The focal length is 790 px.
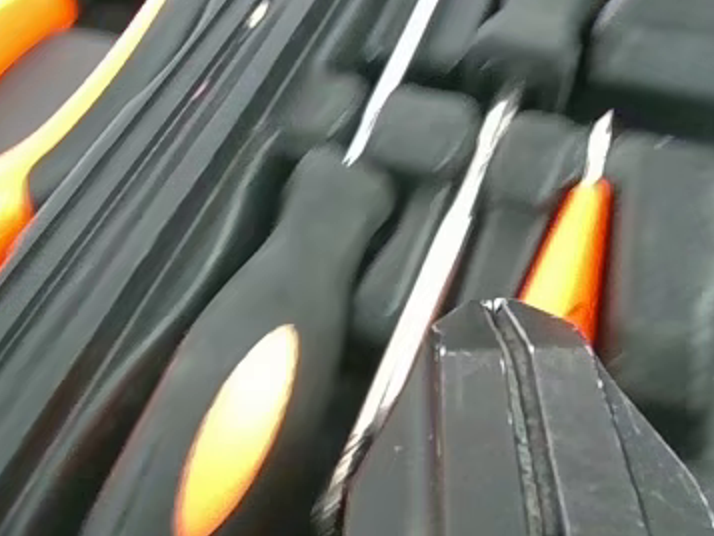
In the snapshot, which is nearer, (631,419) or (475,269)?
(631,419)

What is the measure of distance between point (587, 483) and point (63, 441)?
0.072 meters

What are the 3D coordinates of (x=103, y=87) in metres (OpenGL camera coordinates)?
(-0.046, 0.033, -0.149)

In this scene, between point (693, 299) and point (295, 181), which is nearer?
point (693, 299)

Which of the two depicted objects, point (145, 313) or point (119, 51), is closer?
point (145, 313)

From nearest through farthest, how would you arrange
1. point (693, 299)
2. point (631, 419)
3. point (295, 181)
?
point (631, 419), point (693, 299), point (295, 181)

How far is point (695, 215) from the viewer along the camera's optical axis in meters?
0.122

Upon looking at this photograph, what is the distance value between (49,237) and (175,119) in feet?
0.104

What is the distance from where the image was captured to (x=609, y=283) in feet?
0.386

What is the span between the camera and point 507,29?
154 mm

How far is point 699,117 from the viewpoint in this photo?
0.151m

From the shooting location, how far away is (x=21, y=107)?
15.8cm

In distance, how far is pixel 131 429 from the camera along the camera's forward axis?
4.33 inches

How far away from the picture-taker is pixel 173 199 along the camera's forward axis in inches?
5.04

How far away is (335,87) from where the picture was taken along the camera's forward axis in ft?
0.499

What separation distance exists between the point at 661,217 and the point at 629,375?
29 mm

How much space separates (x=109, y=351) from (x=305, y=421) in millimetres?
31

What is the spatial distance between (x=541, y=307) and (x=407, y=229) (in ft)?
0.090

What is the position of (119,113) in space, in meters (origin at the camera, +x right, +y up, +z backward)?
(-0.042, 0.027, -0.143)

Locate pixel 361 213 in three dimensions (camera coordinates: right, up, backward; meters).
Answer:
(0.001, 0.009, -0.131)

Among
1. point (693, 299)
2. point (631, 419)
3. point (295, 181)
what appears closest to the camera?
point (631, 419)

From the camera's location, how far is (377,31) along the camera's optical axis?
171 mm

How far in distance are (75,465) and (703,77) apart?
0.130 meters
